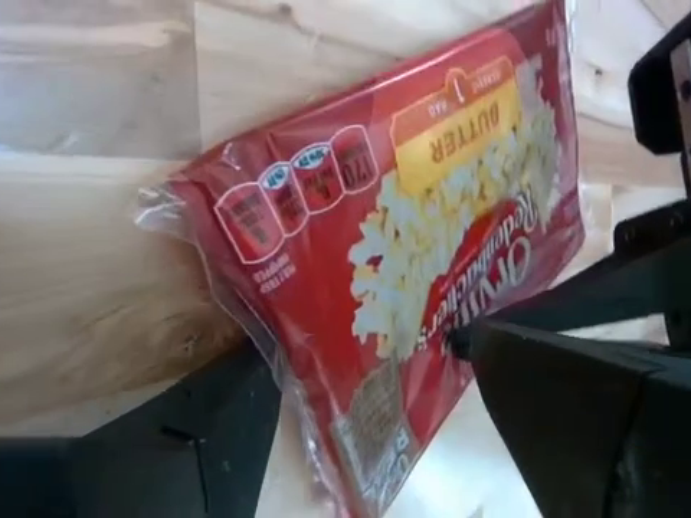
The spot at (268, 417) sits nine centimetres from the camera.
Of the spot at (562, 210) and the spot at (36, 84), the more distant from the viewpoint is the spot at (562, 210).
The spot at (494, 59) sits sixteen centimetres from the camera.
In this image, the depth of the spot at (514, 238) is roughly seventeen centimetres.
From the viewpoint of this photo, the spot at (154, 282) is nine centimetres away.
Looking through the camera, the spot at (516, 320) is about fifteen centimetres away.
